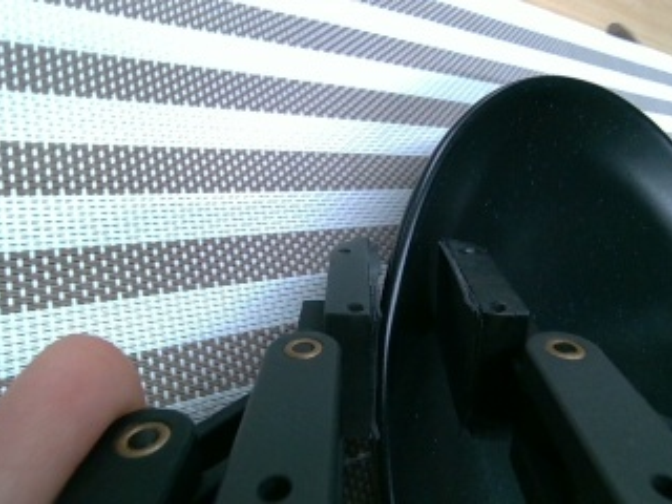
<question>Estimate the real-world distance between the spot at x=454, y=66 and the spot at x=475, y=112.</question>
<answer>Approximately 51 mm.</answer>
<question>What's the distance to the spot at x=198, y=244 from the camera position?</question>
<answer>Approximately 107 mm.</answer>
<question>Give me the difference in range between the spot at x=454, y=66 and the spot at x=133, y=196, the first being farther.</question>
<answer>Approximately 70 mm.</answer>
<question>Range to the spot at x=286, y=49?</question>
<answer>Approximately 135 mm.</answer>
<question>What depth would a depth sensor at the camera report for the spot at x=475, y=112?</question>
<answer>Approximately 133 mm.</answer>
